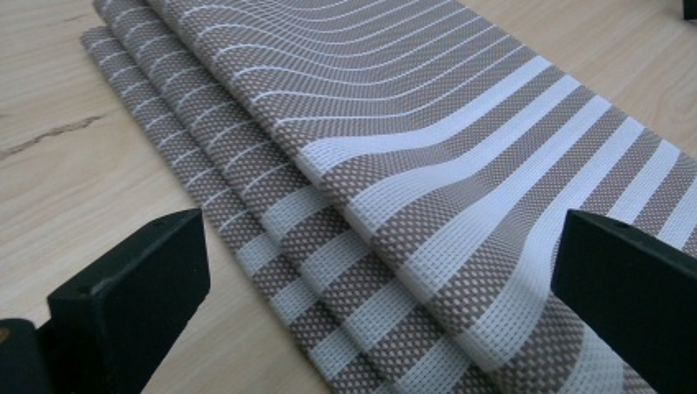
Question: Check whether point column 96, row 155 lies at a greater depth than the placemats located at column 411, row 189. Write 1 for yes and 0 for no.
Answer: 1

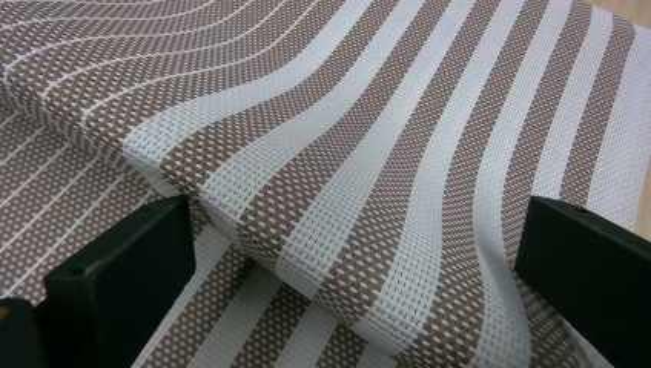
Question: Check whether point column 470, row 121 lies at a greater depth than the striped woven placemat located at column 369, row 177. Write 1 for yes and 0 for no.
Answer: 1

